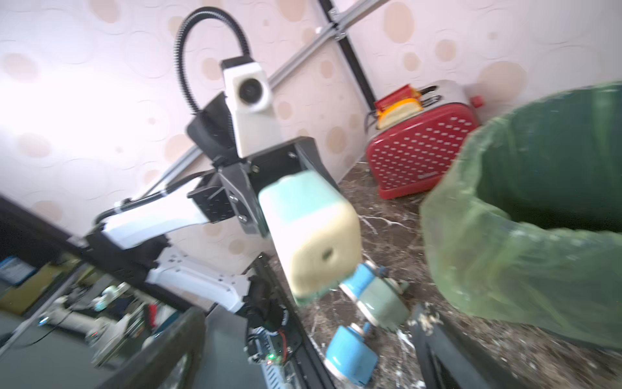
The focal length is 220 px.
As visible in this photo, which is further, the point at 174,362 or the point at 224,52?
the point at 224,52

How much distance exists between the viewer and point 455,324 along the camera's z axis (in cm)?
37.1

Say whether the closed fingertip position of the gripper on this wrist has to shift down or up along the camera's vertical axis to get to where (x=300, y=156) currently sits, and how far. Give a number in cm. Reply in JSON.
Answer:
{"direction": "up", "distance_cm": 8.5}

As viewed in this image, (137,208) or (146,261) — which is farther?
(146,261)

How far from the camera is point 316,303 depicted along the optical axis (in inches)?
22.09

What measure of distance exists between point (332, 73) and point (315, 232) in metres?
0.843

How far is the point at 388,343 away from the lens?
1.350 feet

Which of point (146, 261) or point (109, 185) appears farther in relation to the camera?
point (109, 185)

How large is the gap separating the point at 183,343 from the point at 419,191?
61.6cm

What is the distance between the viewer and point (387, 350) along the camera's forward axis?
40.5 centimetres

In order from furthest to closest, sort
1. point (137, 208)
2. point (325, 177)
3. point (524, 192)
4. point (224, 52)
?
point (224, 52) > point (137, 208) > point (524, 192) > point (325, 177)

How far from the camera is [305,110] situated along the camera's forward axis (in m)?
0.816

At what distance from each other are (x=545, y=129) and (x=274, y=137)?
0.337 m

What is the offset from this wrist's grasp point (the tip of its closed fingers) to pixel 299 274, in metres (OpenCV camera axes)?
(-0.007, -0.006, 0.035)

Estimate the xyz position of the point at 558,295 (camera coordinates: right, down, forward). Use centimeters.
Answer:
(23.2, 8.9, 20.3)

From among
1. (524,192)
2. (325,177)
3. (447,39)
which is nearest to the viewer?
(325,177)

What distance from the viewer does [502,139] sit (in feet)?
0.935

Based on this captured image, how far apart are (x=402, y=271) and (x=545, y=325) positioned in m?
0.245

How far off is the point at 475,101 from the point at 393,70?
1.154ft

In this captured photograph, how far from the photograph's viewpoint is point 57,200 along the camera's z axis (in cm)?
56.8

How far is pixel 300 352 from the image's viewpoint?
49.8cm

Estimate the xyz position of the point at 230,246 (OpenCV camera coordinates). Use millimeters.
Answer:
(-292, 180, 801)

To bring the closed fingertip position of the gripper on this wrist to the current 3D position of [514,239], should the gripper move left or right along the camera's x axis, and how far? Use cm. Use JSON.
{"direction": "right", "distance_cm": 17.8}

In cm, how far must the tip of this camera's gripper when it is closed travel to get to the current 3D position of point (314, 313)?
50.4

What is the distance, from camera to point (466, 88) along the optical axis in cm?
62.5

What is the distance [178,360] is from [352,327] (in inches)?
15.03

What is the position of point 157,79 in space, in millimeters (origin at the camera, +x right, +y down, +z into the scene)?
(-422, -294, 601)
